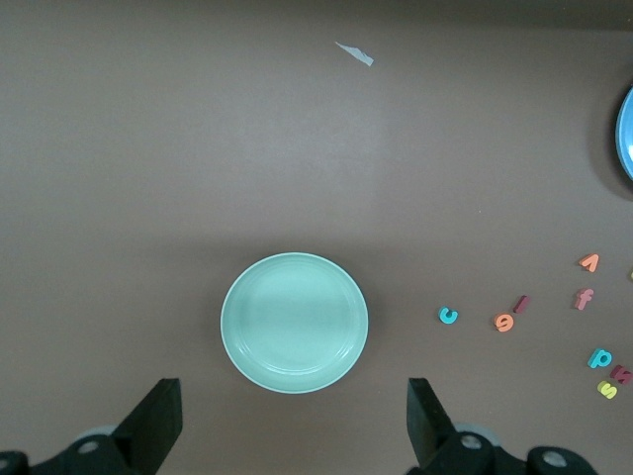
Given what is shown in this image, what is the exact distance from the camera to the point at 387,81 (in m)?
0.499

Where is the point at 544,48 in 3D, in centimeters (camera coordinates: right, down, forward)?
(29.7, -25.5, 50.1)

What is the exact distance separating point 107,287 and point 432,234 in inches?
17.77

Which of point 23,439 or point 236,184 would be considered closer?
point 236,184

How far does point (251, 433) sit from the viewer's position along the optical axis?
558 millimetres

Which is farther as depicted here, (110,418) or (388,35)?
(110,418)

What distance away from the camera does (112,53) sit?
0.477 meters

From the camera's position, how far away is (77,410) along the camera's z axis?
0.541 meters

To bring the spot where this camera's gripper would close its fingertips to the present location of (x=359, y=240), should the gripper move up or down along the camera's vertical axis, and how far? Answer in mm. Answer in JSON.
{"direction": "up", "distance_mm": 63}

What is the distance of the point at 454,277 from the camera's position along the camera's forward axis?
1.771 feet

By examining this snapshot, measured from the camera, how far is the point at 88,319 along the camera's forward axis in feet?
1.716

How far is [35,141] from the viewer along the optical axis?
0.487 m

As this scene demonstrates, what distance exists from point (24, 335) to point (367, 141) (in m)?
0.538

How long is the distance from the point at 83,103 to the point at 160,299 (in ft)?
0.890

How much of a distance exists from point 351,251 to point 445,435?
16.42 inches

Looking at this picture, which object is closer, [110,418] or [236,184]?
[236,184]

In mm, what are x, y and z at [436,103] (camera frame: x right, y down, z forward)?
(155, -183, 505)

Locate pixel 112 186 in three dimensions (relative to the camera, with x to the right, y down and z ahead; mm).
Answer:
(-272, -73, 500)

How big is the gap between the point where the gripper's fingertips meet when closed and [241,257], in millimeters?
372

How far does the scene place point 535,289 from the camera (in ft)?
1.798

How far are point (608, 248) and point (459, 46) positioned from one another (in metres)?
0.357

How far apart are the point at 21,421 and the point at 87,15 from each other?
55.5cm

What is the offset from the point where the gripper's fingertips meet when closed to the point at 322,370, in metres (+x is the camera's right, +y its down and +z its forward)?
(0.015, 0.118, 0.372)

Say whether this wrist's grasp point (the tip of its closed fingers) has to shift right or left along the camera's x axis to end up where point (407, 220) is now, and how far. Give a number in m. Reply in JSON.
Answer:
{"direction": "right", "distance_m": 0.131}

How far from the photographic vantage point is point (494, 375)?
1.850 feet
